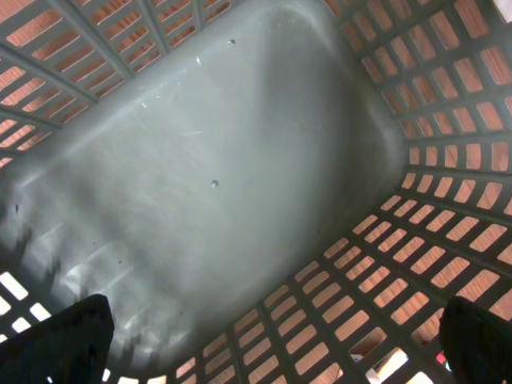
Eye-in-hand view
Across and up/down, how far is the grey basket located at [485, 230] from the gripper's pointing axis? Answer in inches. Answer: Right by 6.0 inches, down by 2.4 inches.
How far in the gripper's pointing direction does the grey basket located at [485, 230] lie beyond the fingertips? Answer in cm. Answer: 14.0 centimetres.
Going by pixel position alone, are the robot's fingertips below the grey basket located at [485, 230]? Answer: Yes.
